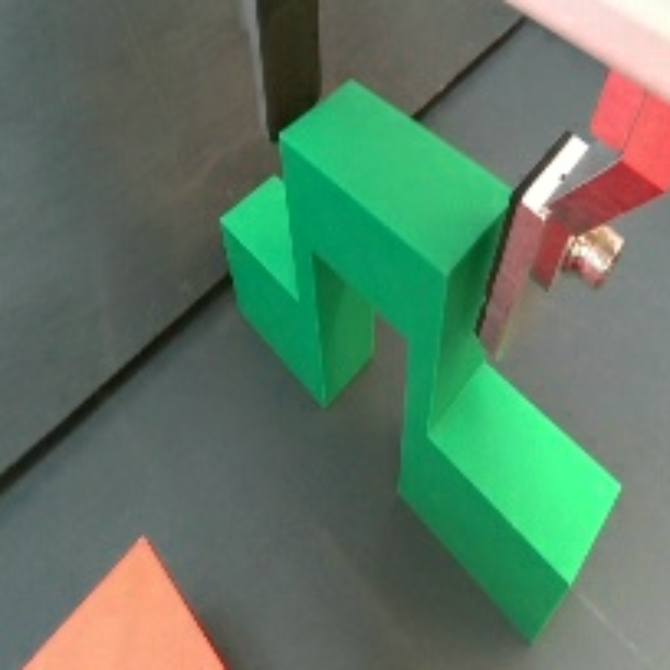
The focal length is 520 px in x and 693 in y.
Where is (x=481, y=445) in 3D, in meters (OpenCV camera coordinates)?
(0.045, 0.026, 0.159)

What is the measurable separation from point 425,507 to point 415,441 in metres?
0.03

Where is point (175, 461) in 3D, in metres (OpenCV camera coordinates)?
(-0.065, 0.039, 0.213)

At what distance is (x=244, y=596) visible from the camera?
0.612ft

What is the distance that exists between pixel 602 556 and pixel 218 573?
0.14 meters

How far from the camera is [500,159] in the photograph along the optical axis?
0.29m

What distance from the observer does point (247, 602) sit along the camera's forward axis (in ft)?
0.61

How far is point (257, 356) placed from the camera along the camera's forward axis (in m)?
0.24

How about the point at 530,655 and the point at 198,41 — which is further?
the point at 198,41

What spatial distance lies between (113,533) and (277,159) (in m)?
0.15

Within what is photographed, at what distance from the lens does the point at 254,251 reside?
205mm

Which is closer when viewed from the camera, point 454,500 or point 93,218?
point 454,500

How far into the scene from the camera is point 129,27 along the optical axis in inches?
8.87

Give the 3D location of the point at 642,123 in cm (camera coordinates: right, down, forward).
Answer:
(5.2, -2.7, 8.4)

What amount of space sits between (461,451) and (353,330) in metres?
0.07

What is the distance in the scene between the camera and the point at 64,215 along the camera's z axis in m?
0.21

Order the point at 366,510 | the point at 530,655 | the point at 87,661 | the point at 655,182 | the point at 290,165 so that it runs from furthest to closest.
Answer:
the point at 366,510 > the point at 530,655 > the point at 290,165 > the point at 87,661 > the point at 655,182

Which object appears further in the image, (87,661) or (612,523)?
(612,523)

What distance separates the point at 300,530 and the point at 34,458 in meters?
0.12

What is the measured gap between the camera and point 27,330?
207 millimetres

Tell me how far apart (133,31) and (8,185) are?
7.3 cm

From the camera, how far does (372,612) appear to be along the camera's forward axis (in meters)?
0.18

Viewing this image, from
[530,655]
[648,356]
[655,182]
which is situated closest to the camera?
[655,182]
